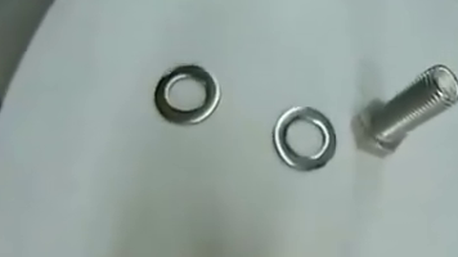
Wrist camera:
**Question:** How broad is the small washer at (188, 71) in centimeters?
**Answer:** about 3.6 cm

